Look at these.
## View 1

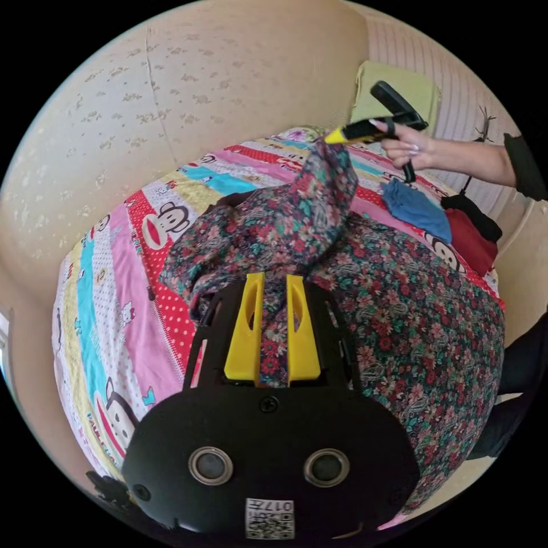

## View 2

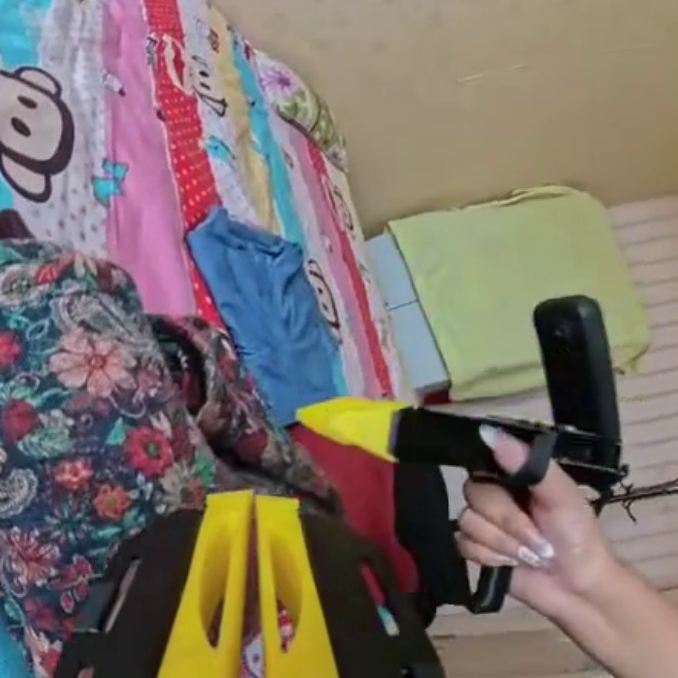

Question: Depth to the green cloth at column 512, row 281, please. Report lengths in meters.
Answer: Around 1.808 m.

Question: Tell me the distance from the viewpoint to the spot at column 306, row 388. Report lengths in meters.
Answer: Around 0.518 m.

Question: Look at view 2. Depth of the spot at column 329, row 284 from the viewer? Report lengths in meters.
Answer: Around 0.839 m.

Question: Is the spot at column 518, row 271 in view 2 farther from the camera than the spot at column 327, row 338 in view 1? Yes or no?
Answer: Yes.

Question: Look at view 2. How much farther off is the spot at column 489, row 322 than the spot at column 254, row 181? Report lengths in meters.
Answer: Around 1.081 m.

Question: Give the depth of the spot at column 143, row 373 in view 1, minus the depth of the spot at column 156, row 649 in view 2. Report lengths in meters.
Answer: 0.131 m.

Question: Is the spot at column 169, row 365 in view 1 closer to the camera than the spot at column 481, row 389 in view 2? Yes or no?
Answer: Yes.

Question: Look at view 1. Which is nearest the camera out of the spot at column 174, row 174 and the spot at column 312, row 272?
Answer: The spot at column 312, row 272.

